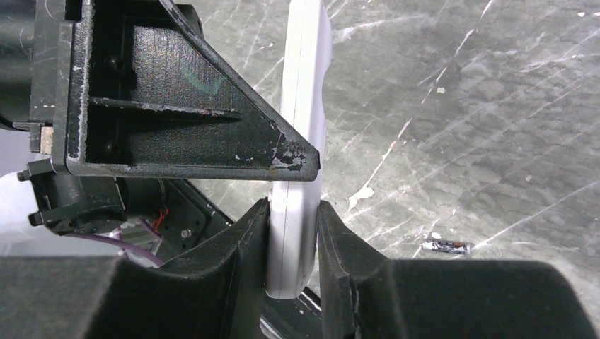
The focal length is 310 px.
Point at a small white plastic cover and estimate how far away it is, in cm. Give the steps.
Position in the image: (18, 197)
Edge pixels: (26, 180), (26, 241)
Span in the image = 241 - 180 = 61 px
True span: about 5.9 cm
Distance = focal length * true span / span in the image = 310 * 5.9 / 61 = 30.0 cm
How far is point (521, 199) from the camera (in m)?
0.270
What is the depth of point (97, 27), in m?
0.098
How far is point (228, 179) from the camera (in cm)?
11.3
